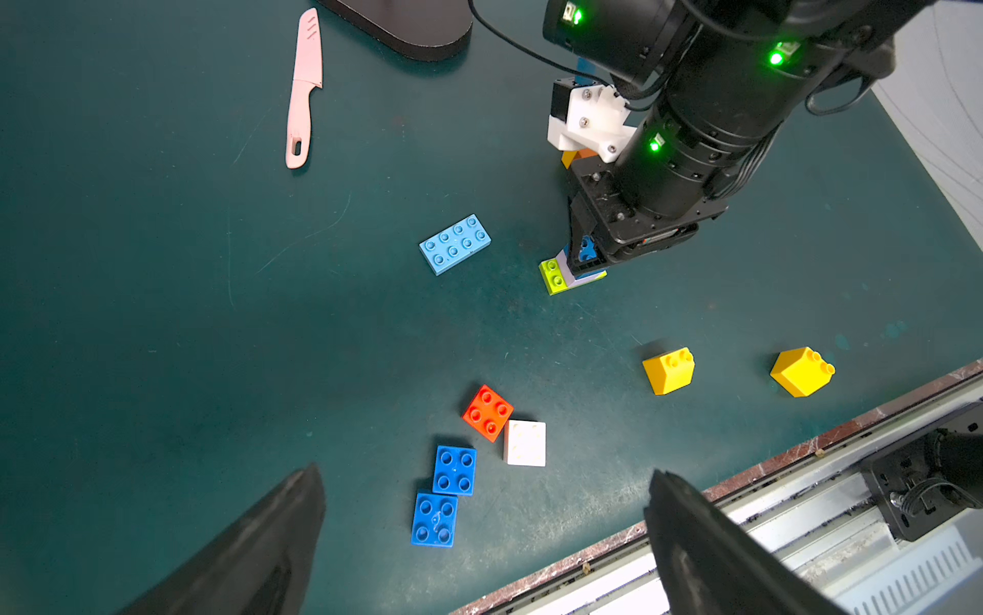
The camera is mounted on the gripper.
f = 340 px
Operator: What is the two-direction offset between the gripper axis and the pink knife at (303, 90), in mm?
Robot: Left by 187 mm / up by 108 mm.
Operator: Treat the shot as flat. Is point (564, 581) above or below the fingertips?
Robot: Below.
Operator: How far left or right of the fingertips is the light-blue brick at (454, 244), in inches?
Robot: Left by 1.2 in.
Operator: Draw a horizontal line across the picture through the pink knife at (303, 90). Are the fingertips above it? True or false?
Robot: False.
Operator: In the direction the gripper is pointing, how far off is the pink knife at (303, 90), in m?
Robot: Approximately 0.344 m.
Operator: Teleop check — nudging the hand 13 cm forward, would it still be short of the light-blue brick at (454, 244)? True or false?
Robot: True.
